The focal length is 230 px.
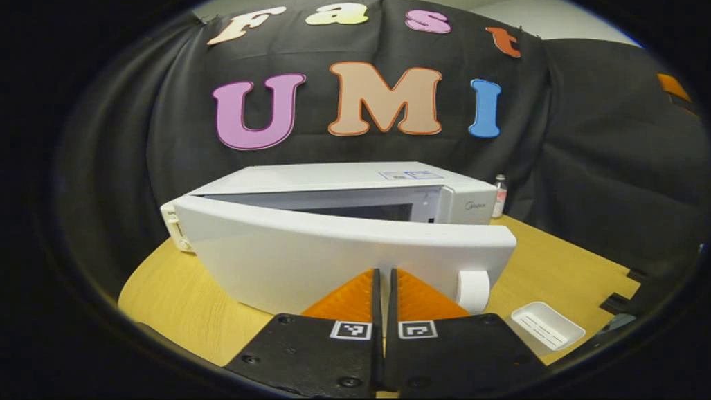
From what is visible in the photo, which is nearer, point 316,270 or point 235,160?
point 316,270

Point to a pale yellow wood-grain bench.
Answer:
[172,297]

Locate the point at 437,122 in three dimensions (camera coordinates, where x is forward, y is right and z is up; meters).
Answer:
(0.644, 0.261, 0.290)

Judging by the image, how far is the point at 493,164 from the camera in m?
0.702

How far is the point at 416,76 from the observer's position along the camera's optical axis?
1.874ft

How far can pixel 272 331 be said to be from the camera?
0.230 ft

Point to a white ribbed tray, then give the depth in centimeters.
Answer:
(547, 325), 18.7 centimeters

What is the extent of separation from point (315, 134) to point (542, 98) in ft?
3.122

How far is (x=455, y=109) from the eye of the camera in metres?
0.630

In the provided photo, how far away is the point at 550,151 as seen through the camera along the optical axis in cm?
65.2

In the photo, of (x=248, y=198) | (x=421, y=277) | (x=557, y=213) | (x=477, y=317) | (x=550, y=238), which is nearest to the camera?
(x=477, y=317)

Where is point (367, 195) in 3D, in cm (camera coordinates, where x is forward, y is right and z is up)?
(25.7, 1.4, 0.6)

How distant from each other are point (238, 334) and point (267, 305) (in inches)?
3.74

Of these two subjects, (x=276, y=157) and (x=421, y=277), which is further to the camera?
(x=276, y=157)

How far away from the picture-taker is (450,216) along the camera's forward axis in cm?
26.1

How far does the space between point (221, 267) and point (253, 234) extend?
110mm

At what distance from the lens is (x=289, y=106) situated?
0.572 m

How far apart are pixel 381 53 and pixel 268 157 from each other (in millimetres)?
502

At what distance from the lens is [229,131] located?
22.62 inches
